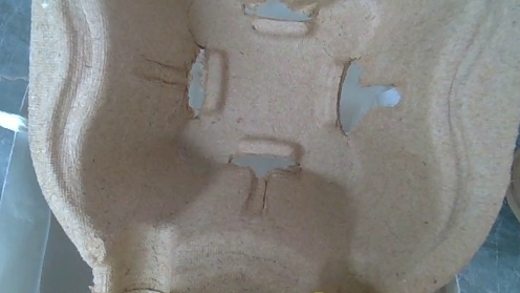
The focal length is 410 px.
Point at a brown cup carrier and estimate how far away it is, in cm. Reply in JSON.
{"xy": [340, 56], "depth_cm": 12.2}
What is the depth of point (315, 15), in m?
0.119
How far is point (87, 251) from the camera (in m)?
0.093
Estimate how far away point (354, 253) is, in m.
0.099
